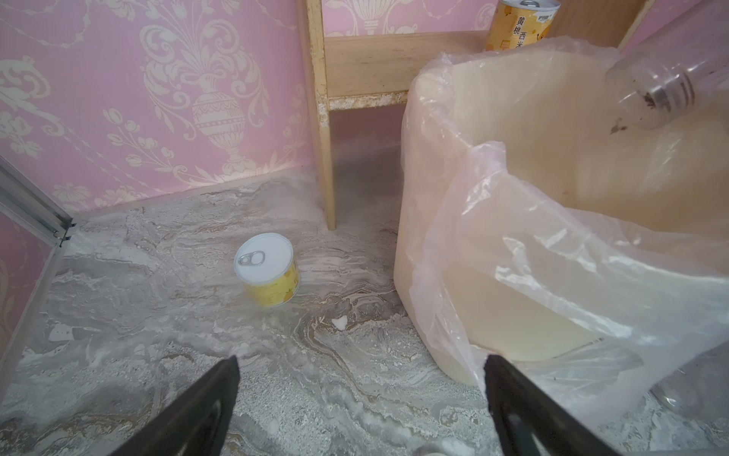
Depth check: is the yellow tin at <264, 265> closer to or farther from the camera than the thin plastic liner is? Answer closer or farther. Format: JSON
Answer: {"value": "farther"}
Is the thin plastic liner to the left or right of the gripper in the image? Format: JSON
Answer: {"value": "right"}
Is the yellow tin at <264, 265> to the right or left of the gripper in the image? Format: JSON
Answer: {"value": "left"}
